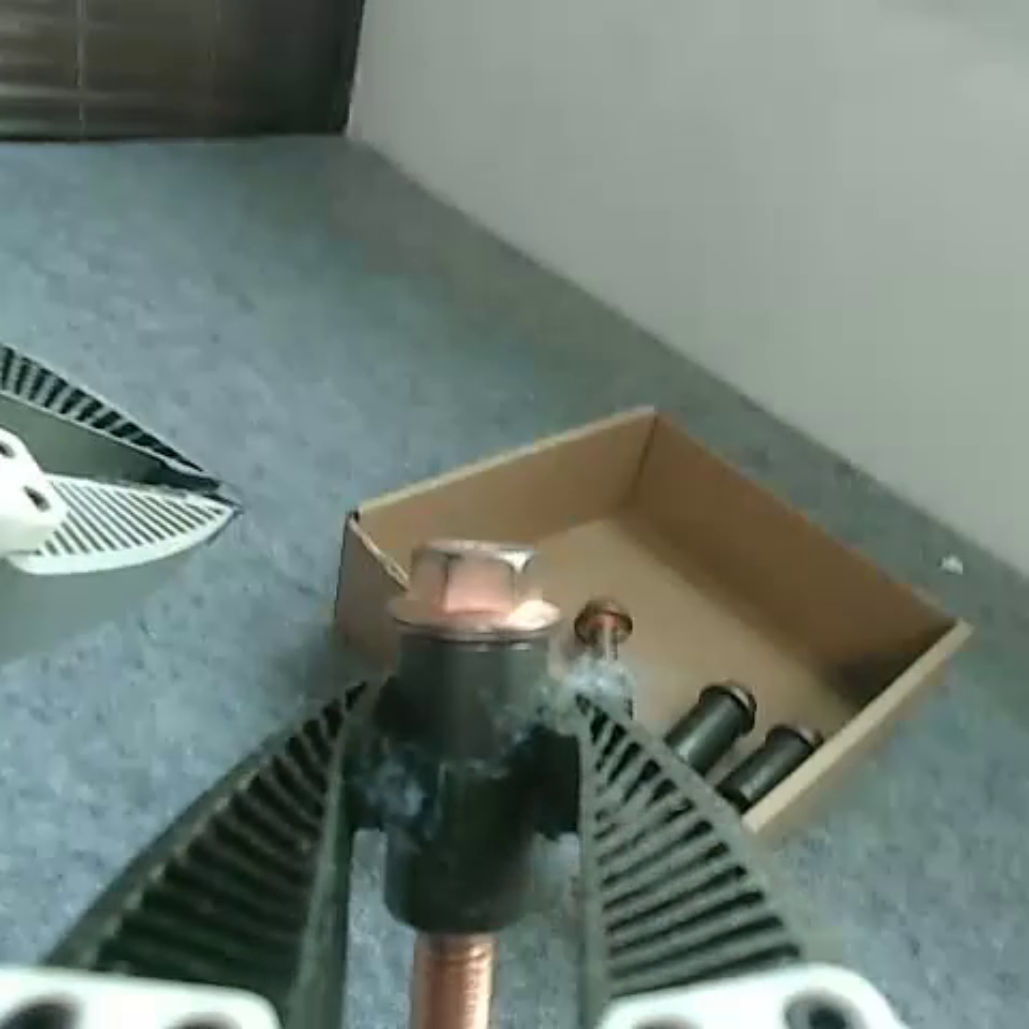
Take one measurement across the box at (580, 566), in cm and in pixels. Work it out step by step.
Real size: about 17.0 cm
Endpoints: (402, 489), (905, 708)
Size in the image = sqrt((905 - 402)^2 + (708 - 489)^2) = 549 px
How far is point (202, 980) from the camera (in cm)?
7.7
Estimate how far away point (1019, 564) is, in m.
0.457
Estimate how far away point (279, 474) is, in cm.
39.3
